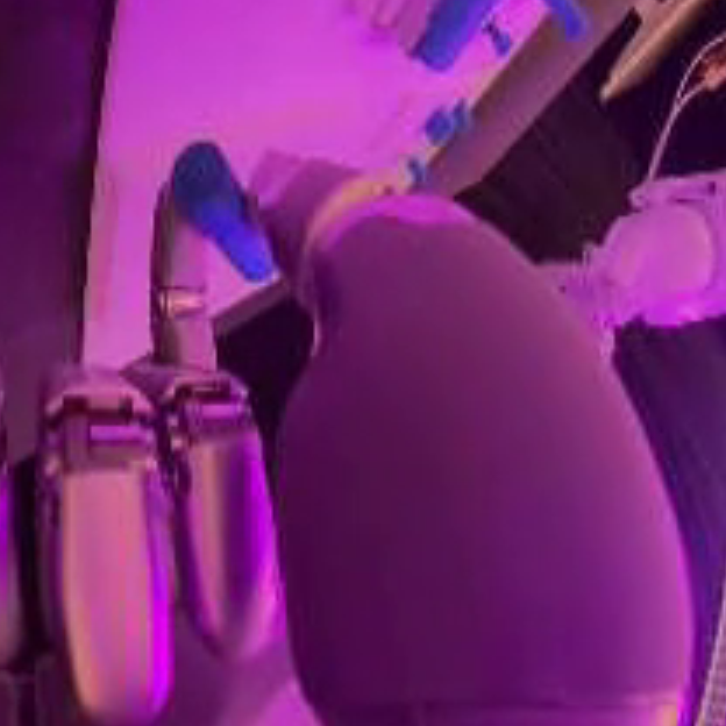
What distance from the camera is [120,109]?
0.461ft

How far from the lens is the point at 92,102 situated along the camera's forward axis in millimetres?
133

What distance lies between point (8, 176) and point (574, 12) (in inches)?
12.98

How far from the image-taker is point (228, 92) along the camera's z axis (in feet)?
0.578

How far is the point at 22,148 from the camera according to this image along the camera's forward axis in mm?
123

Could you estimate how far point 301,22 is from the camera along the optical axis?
0.566 feet

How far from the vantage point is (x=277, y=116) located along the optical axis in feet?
0.709

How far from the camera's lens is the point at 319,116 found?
0.804 feet

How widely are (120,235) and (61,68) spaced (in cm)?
9.2

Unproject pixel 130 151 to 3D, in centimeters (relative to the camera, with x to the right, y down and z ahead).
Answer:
(-9.0, -6.7, 16.1)

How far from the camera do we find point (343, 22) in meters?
0.191

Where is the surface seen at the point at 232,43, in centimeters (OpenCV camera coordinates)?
(-4.7, -9.7, 15.5)

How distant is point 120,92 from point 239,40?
0.049 metres

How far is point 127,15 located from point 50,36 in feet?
0.079

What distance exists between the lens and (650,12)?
50.57 inches

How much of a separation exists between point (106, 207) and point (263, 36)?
0.290 feet

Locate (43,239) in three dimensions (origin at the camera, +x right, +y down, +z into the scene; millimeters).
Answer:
(-134, -41, 165)
